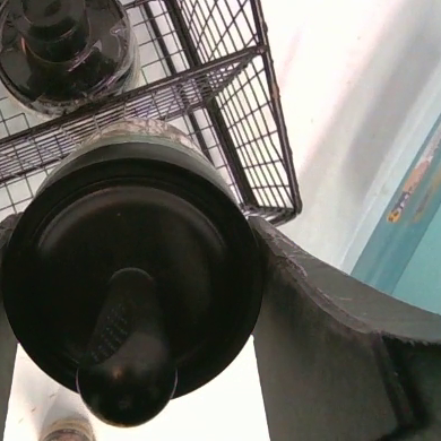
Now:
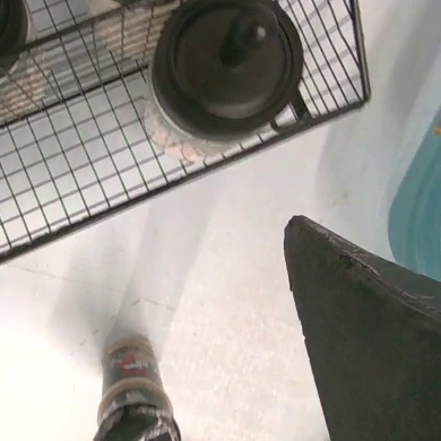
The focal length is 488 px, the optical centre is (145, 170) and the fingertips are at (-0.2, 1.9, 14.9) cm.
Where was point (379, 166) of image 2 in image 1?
[333, 248]
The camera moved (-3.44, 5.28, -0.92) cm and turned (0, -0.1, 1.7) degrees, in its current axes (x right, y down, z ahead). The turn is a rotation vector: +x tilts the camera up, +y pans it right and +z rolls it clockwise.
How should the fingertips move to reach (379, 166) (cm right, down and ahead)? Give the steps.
Same point in image 1: (333, 248)
Lens distortion: small
Without the rotation = (333, 248) rotated by (0, 0.1, -1.7) degrees = (336, 242)
Disparity in y = 242 - 166 = 76 px
Pixels from centre = 242 - 170 = 72 px
Depth = (focal length * move down - pixels from centre * move ahead) / disparity = (488 * 5.28 - 72 * (-0.92)) / 76 = (2576.64 - (-66.24)) / 76 = 2642.88 / 76 = 34.8 cm
Right of the camera = (x - centre x) * depth / focal length = (379 - 145) * 34.8 / 488 = 16.7 cm
Down from the camera = (y - centre y) * depth / focal length = (166 - 170) * 34.8 / 488 = -0.3 cm
Offset = (right, down, depth) - fingertips = (16.7, -0.3, 34.8) - (-0.2, 1.9, 14.9) = (16.9, -2.2, 19.9) cm
Would the fingertips close on that exact spot? no
